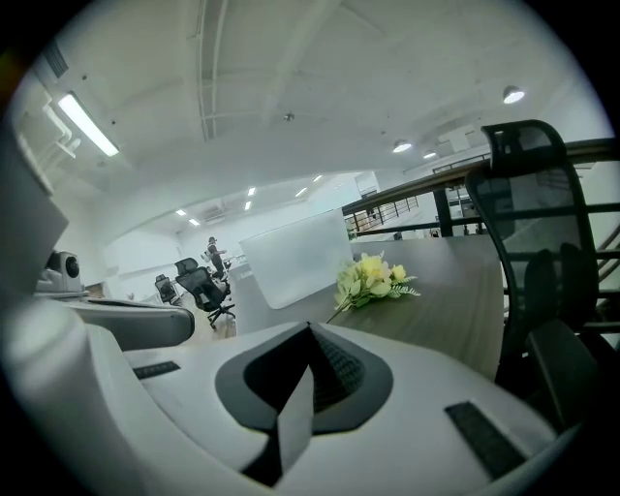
What's the depth to the spot at (x=210, y=286)?

71.4 inches

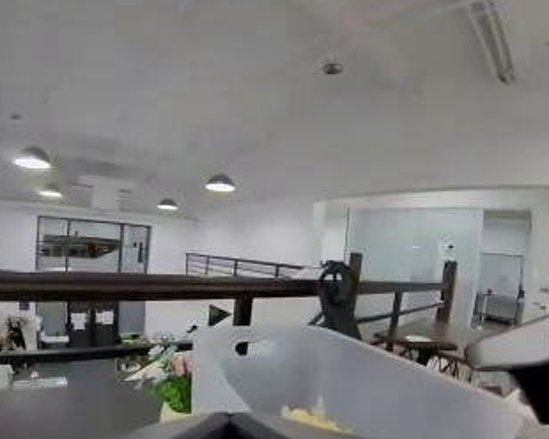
What's the depth to the spot at (x=282, y=268)?

197.0 inches

